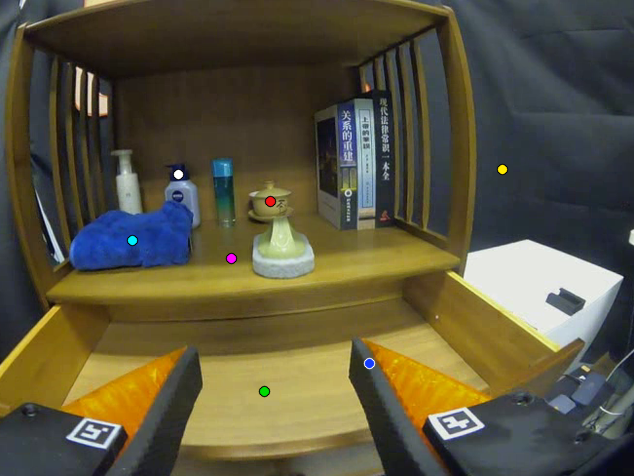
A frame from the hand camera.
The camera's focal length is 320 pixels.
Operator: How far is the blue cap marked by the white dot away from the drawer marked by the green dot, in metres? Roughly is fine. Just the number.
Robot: 0.47
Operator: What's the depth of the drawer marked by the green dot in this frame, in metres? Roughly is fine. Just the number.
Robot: 0.33
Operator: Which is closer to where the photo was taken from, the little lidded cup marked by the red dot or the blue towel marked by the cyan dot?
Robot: blue towel
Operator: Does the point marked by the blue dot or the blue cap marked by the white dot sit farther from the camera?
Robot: blue cap marked by the white dot
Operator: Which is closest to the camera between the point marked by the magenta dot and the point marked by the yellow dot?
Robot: point marked by the magenta dot
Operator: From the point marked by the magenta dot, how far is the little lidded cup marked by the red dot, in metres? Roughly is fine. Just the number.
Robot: 0.21
